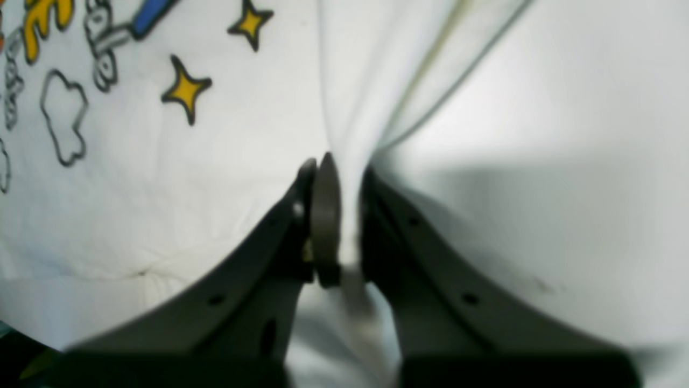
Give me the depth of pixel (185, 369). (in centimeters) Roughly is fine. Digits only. 4
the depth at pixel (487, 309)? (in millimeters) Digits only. 56
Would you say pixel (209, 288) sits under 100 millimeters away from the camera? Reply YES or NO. YES.
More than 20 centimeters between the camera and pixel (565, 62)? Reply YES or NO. NO.
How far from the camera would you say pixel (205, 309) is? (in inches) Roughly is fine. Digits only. 2
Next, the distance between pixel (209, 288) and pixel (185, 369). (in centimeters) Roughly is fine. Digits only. 2
